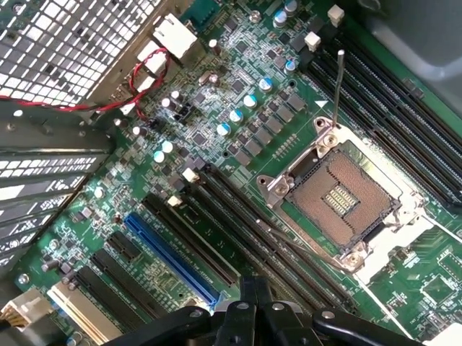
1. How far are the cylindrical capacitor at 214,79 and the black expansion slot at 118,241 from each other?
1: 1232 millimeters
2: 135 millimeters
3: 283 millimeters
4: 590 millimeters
2: 135 millimeters
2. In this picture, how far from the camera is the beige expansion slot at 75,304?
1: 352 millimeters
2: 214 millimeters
2: 214 millimeters
